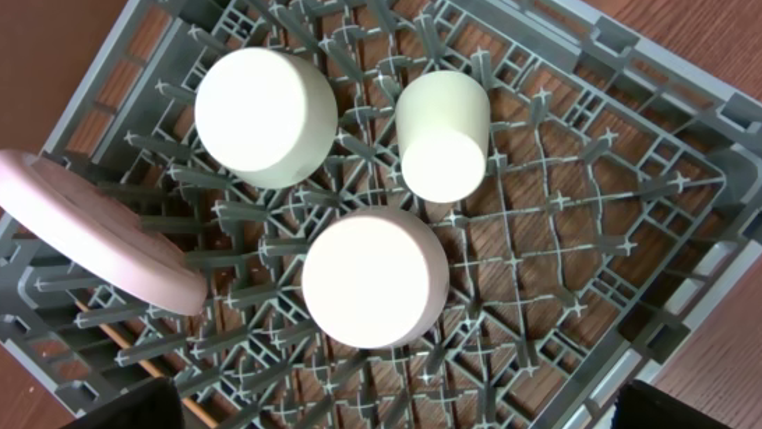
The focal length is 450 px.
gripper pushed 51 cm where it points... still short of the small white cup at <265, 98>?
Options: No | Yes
No
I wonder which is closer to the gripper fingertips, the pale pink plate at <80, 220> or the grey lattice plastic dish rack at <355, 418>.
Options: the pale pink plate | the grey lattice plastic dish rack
the pale pink plate
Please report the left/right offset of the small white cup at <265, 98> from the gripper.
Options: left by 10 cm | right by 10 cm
left by 10 cm
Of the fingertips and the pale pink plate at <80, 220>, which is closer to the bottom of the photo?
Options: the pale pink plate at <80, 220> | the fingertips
the fingertips
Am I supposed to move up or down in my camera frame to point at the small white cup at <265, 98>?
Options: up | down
up
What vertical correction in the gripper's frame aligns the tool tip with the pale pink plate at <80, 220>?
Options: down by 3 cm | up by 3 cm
down by 3 cm
